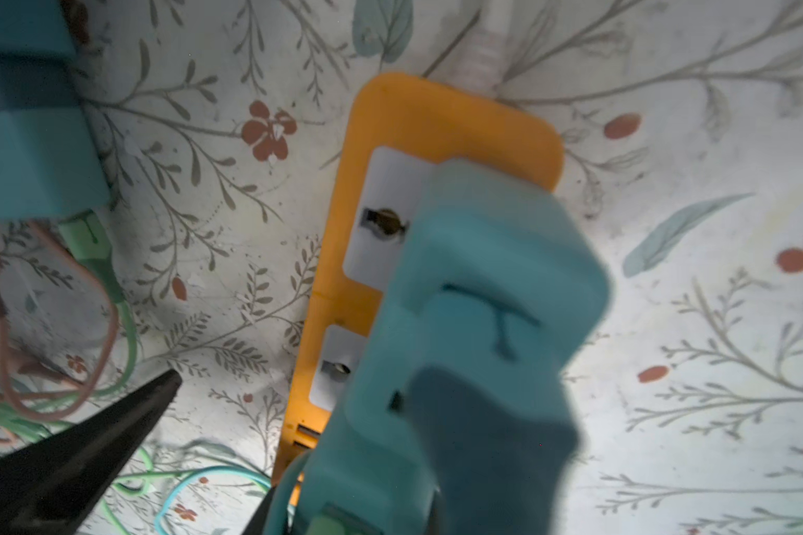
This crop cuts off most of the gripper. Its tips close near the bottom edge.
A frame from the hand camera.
the teal charger block seen at (1, 107) less than 20 cm from the end effector fingertips
yes

